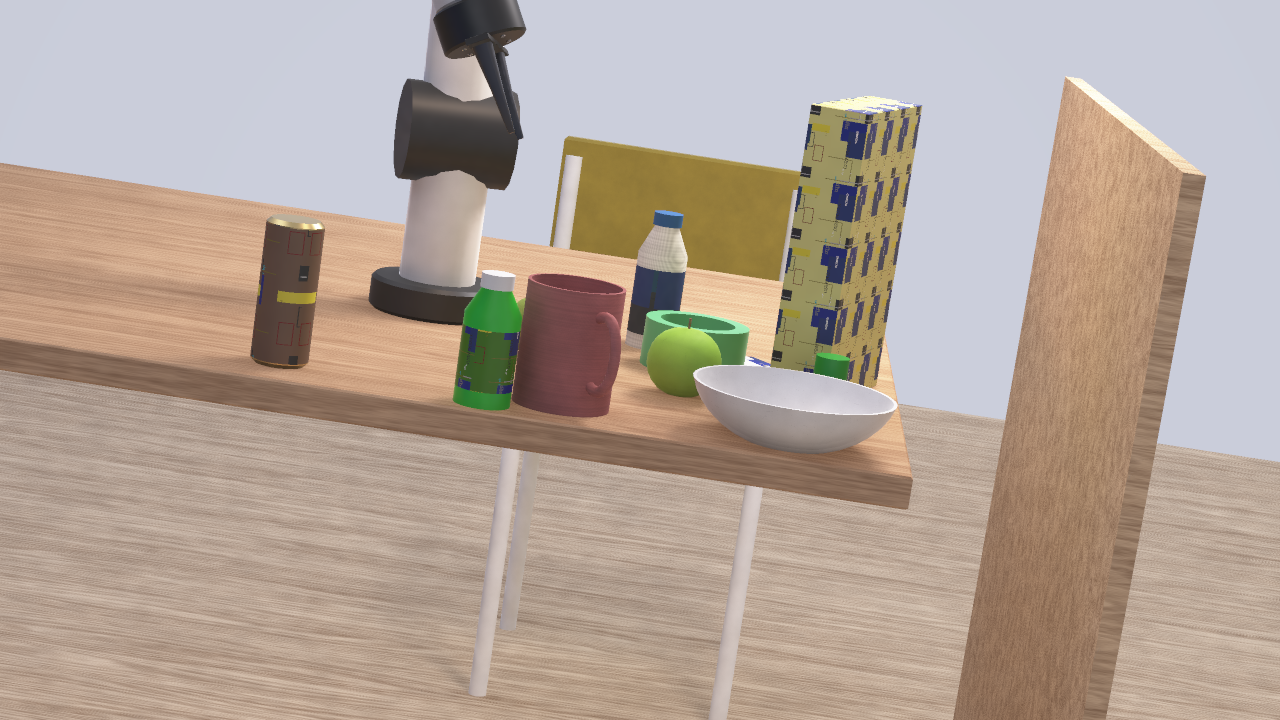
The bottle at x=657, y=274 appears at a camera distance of 2.8 metres.
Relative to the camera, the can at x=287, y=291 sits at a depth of 2.5 metres.
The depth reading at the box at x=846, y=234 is 2.6 metres.
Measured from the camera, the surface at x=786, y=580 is 5.3 metres away.
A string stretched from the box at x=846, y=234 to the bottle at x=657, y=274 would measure 0.3 metres.
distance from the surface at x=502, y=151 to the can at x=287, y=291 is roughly 0.4 metres
